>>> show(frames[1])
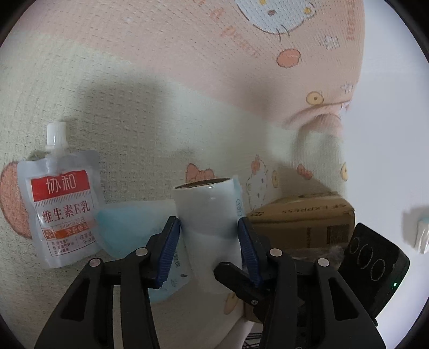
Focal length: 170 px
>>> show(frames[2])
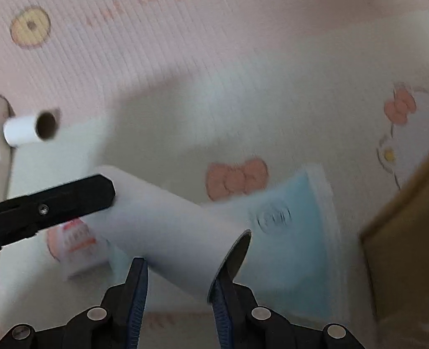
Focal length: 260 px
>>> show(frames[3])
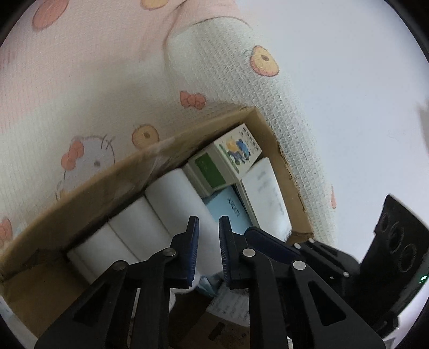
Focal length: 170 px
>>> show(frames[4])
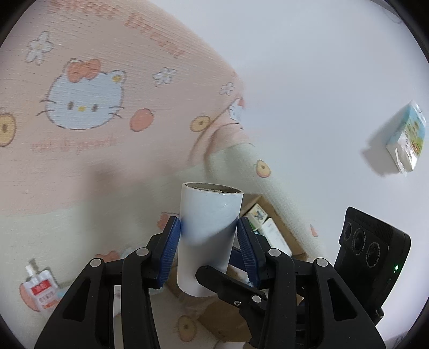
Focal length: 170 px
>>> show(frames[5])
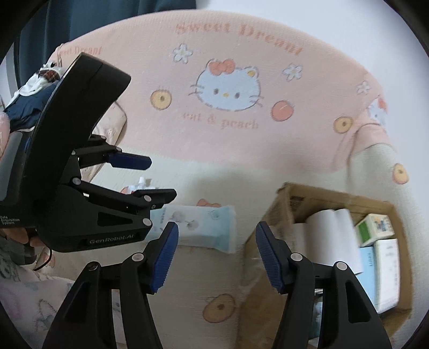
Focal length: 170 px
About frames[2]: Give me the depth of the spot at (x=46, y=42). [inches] 10.6 inches
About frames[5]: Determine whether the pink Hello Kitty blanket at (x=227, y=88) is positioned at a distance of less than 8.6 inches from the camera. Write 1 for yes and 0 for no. 0
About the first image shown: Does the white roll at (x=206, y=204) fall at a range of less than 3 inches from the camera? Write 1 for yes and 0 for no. 0
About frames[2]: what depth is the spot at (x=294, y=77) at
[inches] 12.3 inches
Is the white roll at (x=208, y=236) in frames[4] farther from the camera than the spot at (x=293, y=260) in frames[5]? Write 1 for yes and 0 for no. 1
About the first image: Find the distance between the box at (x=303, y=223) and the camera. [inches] 8.6 inches
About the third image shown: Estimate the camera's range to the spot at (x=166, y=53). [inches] 9.0 inches
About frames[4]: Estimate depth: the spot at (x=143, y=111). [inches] 14.3 inches
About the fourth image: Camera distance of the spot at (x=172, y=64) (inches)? 12.5 inches
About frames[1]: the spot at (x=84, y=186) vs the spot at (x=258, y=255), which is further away The spot at (x=84, y=186)
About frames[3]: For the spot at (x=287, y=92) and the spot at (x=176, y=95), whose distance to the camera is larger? The spot at (x=176, y=95)
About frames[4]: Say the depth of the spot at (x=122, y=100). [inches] 11.8 inches
